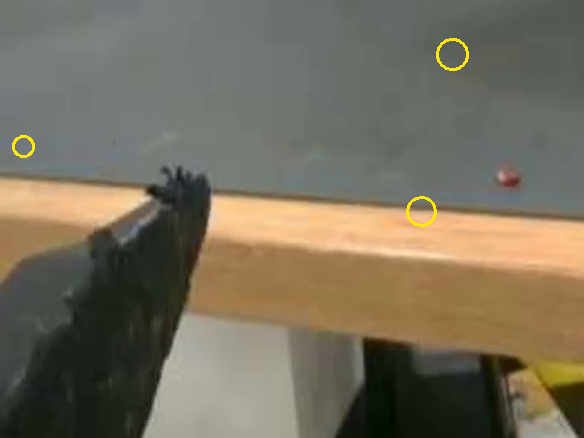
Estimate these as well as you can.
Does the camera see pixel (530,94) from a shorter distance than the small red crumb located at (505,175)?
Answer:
no
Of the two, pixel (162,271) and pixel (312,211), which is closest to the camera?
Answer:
pixel (162,271)
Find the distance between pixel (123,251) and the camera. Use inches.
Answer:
~4.2 inches
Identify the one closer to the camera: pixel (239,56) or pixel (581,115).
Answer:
pixel (581,115)
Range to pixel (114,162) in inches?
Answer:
~12.3 inches
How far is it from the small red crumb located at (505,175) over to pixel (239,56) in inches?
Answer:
~8.3 inches
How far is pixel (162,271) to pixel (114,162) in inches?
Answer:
~8.1 inches
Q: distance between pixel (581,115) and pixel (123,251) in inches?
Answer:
~9.0 inches
